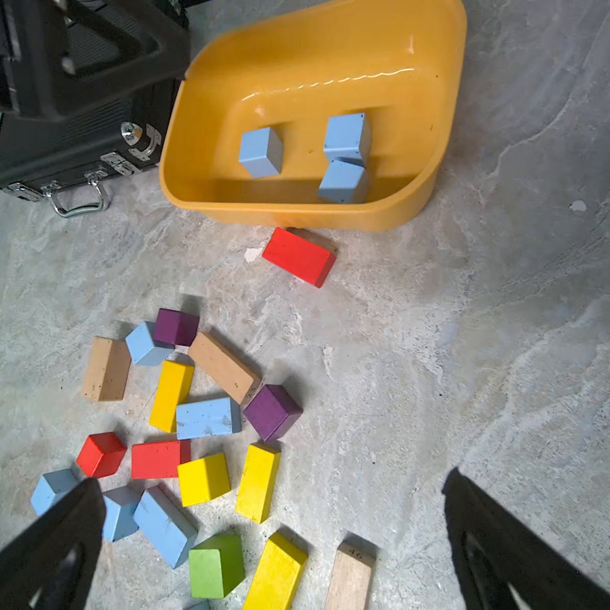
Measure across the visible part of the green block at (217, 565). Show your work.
Physical size ≈ 4.1 cm
Edge pixels: (189, 568), (243, 563)
Apparent size = √((243 - 189)² + (568 - 563)²) = 54 px
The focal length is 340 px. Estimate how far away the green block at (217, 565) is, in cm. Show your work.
Distance from the camera = focal length × physical size / apparent size = 340 × 4.1 / 54 = 25.8 cm
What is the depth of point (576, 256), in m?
0.22
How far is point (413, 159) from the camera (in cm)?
28.1
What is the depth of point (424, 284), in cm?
25.9
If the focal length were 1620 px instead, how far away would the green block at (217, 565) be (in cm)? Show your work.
Distance from the camera = focal length × physical size / apparent size = 1620 × 4.1 / 54 = 123.0 cm
